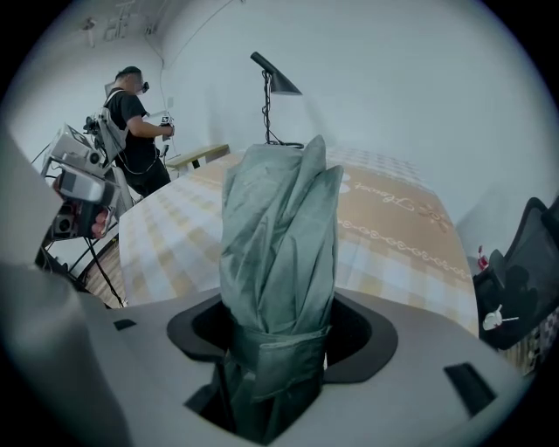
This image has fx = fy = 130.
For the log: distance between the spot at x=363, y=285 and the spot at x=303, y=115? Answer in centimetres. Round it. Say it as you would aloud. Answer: Eighty-seven centimetres
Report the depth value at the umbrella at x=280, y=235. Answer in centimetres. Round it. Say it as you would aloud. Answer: Seven centimetres
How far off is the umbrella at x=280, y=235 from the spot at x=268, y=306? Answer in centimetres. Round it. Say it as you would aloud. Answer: Four centimetres
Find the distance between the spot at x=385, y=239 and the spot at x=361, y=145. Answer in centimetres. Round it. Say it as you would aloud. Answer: Sixty-five centimetres
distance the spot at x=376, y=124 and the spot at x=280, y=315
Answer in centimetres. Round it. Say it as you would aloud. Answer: Eighty-one centimetres
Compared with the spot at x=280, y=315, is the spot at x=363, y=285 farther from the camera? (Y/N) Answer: Y
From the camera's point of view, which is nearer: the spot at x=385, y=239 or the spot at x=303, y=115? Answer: The spot at x=385, y=239
